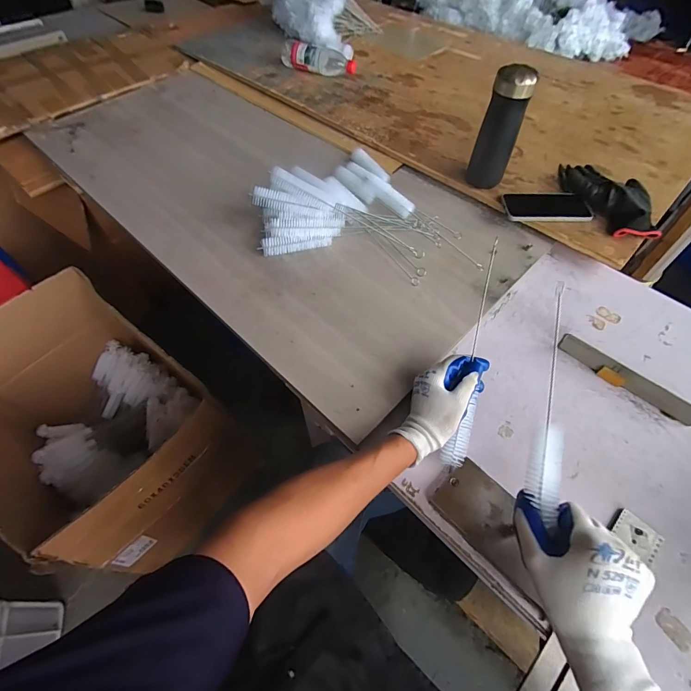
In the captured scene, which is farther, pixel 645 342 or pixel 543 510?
pixel 645 342

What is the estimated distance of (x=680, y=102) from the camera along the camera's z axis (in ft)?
3.231

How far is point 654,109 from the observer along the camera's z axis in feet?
3.201

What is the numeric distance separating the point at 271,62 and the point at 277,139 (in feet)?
1.232

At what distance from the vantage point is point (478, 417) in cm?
54.8

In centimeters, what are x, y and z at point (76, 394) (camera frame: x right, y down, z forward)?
(-85.9, 15.6, 118.6)

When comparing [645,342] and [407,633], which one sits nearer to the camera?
[645,342]

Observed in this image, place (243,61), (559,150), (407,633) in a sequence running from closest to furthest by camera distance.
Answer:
1. (559,150)
2. (407,633)
3. (243,61)

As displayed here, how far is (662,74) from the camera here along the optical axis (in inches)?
47.04

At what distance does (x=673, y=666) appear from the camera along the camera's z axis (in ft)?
1.273

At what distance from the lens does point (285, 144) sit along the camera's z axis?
0.931 m

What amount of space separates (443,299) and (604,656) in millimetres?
478

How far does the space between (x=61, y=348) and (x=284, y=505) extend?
1.078 metres

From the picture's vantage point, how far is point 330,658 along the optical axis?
1.481 ft

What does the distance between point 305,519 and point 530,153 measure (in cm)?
91.8

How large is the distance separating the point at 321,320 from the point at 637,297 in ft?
1.889

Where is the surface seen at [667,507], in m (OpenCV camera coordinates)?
(0.412, 0.207, 0.474)

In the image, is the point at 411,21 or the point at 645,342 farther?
the point at 411,21

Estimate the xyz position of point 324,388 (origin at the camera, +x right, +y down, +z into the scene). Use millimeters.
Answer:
(-31, 64, 553)

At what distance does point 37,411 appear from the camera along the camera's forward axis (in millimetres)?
1109

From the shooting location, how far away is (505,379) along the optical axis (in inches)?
22.75

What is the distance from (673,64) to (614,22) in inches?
10.85

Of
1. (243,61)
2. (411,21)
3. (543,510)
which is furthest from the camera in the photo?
(411,21)
